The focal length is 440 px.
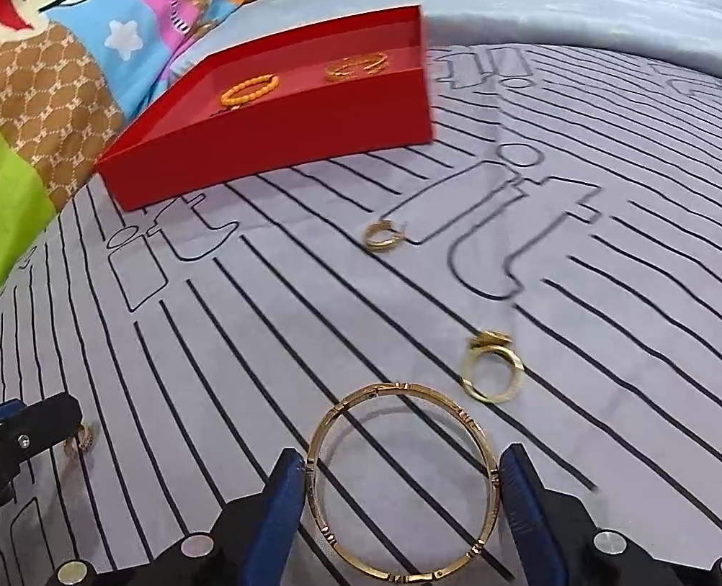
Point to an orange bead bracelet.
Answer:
(248, 89)

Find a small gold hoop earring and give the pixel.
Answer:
(81,438)

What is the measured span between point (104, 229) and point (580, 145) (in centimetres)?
33.9

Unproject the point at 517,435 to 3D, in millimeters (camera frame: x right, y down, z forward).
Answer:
(50, 45, 131)

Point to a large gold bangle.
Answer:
[405, 493]

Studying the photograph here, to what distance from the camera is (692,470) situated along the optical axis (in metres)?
0.104

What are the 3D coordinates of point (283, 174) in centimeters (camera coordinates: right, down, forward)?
(-5.0, -7.6, 27.5)

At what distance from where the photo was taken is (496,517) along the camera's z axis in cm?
11.4

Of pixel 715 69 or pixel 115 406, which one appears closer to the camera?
pixel 115 406

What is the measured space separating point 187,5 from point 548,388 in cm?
75.0

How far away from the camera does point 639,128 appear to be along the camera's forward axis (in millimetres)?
238

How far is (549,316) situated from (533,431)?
0.157ft

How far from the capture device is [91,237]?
12.03 inches

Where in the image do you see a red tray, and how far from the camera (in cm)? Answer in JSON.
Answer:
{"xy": [285, 135], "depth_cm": 26.3}

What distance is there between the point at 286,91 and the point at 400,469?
0.383 m

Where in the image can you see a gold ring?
[492, 369]

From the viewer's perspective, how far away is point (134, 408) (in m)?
0.179

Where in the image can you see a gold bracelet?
(357, 64)

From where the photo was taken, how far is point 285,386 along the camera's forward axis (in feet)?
0.547

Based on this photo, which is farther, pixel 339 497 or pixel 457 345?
pixel 457 345

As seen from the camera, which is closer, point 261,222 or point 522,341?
point 522,341

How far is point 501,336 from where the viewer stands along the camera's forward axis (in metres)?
0.154

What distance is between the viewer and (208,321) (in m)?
0.203
